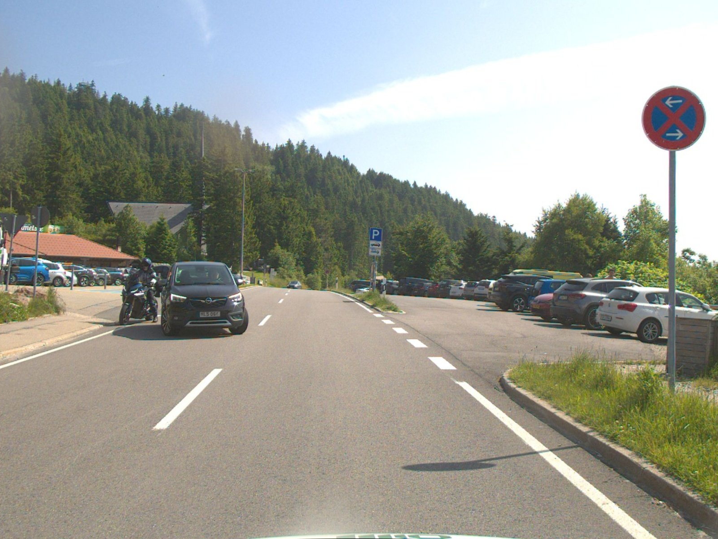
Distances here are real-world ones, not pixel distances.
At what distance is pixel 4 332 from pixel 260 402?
31.5ft

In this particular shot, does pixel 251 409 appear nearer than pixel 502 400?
Yes

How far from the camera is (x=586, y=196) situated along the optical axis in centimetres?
5990

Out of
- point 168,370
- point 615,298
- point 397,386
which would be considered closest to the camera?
point 397,386

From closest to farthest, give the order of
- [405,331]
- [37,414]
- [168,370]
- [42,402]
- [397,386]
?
[37,414] < [42,402] < [397,386] < [168,370] < [405,331]

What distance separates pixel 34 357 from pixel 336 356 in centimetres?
515

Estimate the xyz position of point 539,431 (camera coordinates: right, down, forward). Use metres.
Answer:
(1.72, 1.47, 6.94)

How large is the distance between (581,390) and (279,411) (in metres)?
3.24

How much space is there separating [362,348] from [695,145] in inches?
308

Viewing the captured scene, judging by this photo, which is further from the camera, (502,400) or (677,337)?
(677,337)

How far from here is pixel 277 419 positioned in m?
7.42

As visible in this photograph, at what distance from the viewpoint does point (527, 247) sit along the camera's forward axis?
64918mm

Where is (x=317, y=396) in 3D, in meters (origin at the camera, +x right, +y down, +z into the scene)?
(-0.49, 1.44, 8.64)

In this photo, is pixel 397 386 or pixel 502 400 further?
pixel 397 386

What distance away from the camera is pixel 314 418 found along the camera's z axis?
731cm

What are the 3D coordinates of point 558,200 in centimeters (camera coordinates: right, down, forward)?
(1641, -543, 5972)

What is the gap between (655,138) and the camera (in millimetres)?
6962

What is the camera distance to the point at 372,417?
7.46 metres

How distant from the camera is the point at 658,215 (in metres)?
56.1

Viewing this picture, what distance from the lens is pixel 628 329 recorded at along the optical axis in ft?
66.0

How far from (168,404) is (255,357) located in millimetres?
4146

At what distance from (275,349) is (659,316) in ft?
38.2

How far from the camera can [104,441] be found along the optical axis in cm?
642
